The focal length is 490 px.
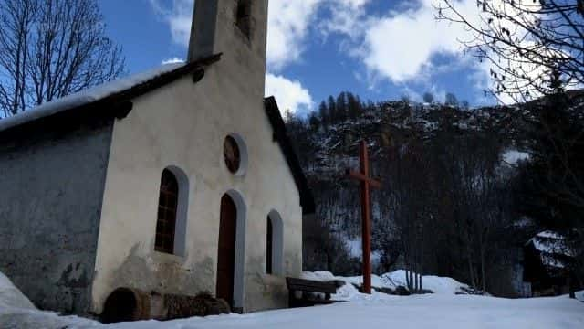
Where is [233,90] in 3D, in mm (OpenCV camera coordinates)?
(-1433, -1788, 12047)

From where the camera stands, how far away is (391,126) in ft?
114

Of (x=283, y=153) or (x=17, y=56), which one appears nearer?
(x=283, y=153)

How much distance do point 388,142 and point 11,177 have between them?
16.5 m

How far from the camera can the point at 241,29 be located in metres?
13.3

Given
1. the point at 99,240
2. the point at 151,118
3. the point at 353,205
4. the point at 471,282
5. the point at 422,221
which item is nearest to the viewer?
the point at 99,240

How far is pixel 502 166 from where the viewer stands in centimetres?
2956

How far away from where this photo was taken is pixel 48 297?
8016 millimetres

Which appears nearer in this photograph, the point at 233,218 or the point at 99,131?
the point at 99,131

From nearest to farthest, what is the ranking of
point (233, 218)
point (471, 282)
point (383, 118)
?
point (233, 218) < point (471, 282) < point (383, 118)

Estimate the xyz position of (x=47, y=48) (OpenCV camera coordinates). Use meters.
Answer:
(-8.36, -3.95, 16.95)

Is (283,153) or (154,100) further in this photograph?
(283,153)

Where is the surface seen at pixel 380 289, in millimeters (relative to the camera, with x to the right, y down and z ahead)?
(3406, 4818, 19141)

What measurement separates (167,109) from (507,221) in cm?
2646

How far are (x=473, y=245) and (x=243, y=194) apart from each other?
19.4 metres

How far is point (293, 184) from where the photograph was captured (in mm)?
14156

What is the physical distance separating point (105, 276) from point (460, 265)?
82.1 feet

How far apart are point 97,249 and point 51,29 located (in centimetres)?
1205

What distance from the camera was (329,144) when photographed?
194ft

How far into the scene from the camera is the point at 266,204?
12.8 metres

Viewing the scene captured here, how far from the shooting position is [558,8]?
4270 millimetres

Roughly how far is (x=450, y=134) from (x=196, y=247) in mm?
24622

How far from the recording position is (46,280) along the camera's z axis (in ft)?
26.8
